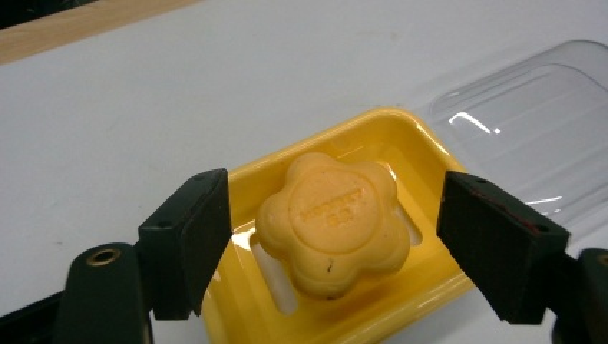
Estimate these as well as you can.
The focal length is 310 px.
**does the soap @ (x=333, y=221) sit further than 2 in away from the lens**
yes

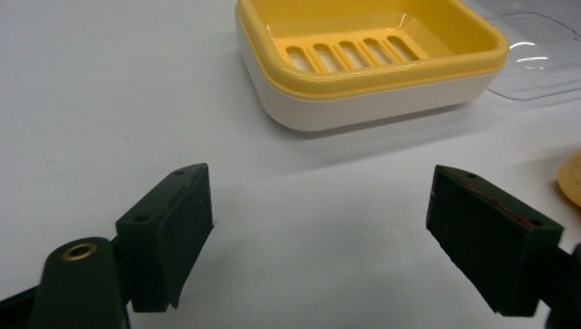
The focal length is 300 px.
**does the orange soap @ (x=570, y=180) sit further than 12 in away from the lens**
no

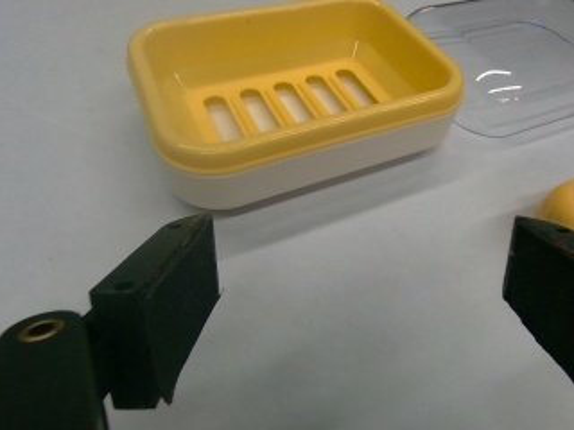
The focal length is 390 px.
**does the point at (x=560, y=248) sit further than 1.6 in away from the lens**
yes

